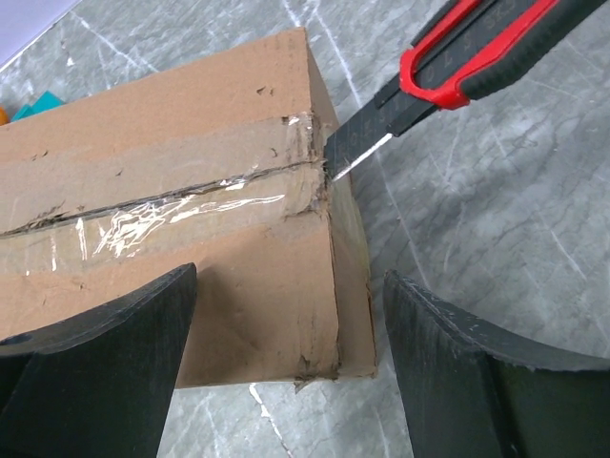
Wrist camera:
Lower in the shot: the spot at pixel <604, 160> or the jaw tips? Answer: The jaw tips.
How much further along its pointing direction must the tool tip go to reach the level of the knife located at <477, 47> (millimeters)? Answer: Around 36 mm.
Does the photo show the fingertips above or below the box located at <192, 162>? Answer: Below.
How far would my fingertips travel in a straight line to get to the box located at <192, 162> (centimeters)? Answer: Around 7.1 cm.
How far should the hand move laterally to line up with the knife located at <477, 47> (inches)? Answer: 2.3 in right.
